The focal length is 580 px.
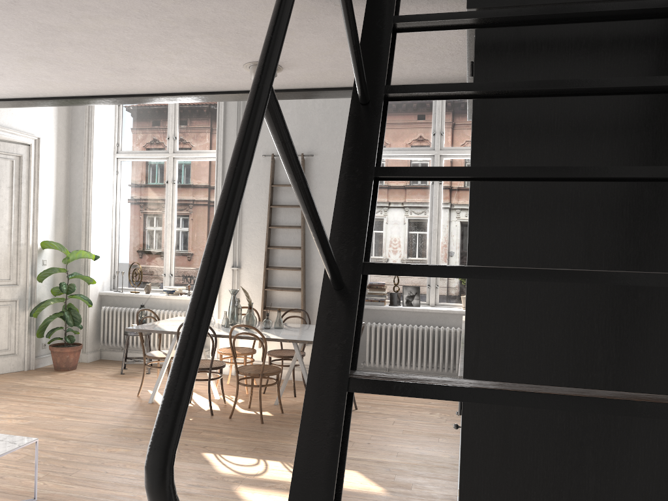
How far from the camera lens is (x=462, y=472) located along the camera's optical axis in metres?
1.63

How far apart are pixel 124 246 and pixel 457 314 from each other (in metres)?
4.73

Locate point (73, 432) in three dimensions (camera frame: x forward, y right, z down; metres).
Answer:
(4.94, -2.23, 1.52)

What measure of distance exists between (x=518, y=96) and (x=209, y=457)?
3.90 meters

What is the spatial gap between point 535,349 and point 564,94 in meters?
0.68

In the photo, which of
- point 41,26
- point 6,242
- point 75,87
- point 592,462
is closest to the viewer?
point 592,462

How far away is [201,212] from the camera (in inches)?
315

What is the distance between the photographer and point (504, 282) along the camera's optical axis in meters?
1.61

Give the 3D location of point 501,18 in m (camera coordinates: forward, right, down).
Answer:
(1.48, 0.43, -0.61)

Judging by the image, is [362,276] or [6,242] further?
[6,242]

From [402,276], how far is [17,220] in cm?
482

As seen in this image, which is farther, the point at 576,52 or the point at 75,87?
the point at 75,87

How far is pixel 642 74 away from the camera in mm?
1525

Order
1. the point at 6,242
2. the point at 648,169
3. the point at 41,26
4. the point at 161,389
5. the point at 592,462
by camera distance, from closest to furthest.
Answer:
the point at 648,169 < the point at 592,462 < the point at 41,26 < the point at 161,389 < the point at 6,242

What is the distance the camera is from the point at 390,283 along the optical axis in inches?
291

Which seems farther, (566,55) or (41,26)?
(41,26)

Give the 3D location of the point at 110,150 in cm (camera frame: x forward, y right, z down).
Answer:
(816, -315, -148)

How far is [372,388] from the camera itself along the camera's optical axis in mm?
1074

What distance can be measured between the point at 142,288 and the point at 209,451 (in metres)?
4.14

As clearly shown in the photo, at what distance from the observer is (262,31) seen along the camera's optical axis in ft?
7.24

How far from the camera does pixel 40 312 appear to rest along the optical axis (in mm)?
7441

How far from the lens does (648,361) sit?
153 cm

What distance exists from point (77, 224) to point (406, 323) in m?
4.61
